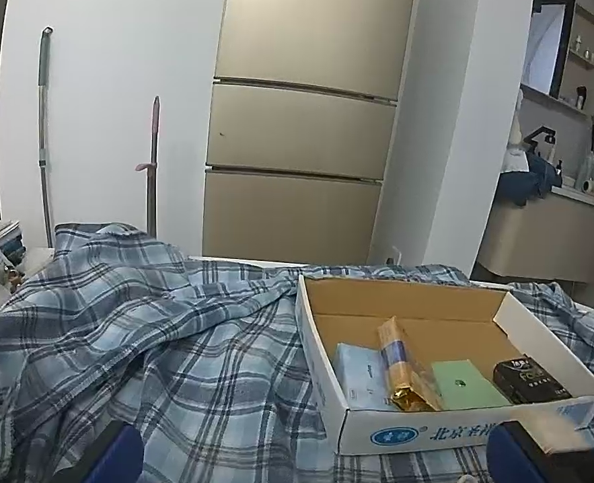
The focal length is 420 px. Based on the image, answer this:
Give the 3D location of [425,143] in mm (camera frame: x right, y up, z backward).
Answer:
(472, 376, -1470)

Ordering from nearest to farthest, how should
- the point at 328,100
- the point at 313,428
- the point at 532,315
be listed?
1. the point at 313,428
2. the point at 532,315
3. the point at 328,100

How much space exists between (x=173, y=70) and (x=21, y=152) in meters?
0.70

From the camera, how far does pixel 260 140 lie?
3.676 feet

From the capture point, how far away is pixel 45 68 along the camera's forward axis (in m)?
1.31

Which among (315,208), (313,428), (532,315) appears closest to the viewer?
(313,428)

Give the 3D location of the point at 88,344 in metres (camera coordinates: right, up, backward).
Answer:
(-0.163, -0.074, -0.284)

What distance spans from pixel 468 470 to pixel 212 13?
160.5 cm

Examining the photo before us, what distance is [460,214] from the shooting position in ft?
4.62

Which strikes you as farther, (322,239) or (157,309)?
(322,239)

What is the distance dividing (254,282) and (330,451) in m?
0.23

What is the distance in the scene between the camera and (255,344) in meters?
0.33

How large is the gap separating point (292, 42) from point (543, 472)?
1.14 metres

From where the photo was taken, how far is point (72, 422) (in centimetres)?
20.4

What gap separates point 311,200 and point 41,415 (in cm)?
104.8

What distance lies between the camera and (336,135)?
115.0 cm

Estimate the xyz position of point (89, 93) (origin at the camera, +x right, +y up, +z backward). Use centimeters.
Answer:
(-80.1, 60.1, -139.4)

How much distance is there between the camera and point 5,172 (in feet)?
4.63

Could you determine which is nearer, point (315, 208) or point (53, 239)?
point (315, 208)

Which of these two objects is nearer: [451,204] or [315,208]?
[315,208]

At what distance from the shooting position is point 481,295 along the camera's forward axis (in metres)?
0.41

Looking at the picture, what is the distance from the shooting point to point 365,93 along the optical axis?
1118 mm

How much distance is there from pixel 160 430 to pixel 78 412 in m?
0.06
